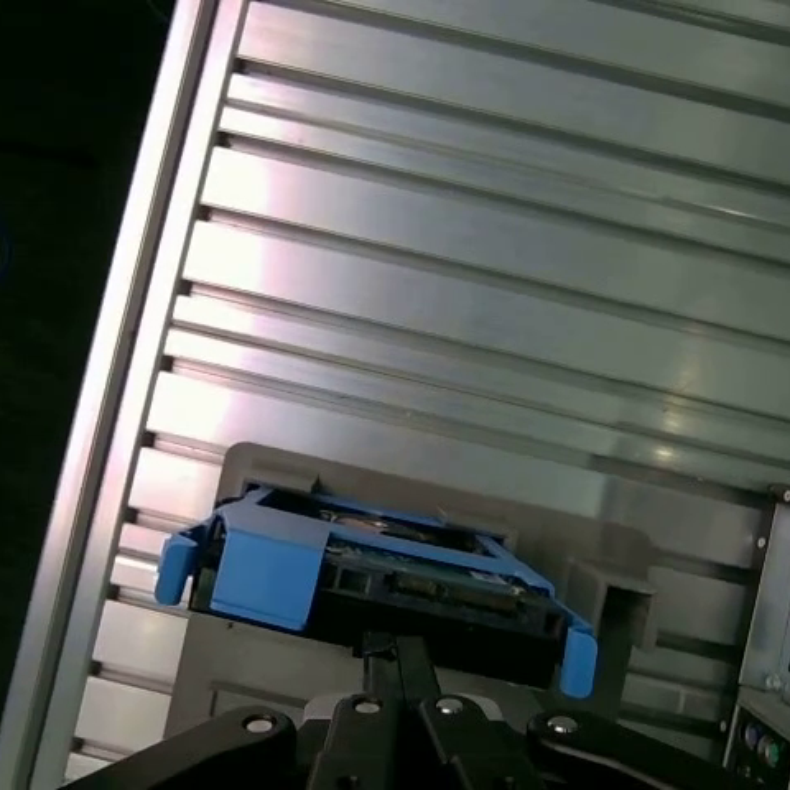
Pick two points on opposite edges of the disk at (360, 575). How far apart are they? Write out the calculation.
Physical size: about 11.5 cm
Opposite edges: (173, 533), (593, 629)
Size in the image = sqrt((593 - 173)^2 + (629 - 533)^2) = 431 px
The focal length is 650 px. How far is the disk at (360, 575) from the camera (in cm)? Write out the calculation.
Depth = focal length * physical size / size in the image = 650 * 11.5 / 431 = 17.3 cm
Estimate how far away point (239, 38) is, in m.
0.34
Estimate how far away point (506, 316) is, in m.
0.33
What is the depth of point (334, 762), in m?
0.09
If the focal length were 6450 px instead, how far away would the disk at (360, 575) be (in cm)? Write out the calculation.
Depth = focal length * physical size / size in the image = 6450 * 11.5 / 431 = 172.1 cm
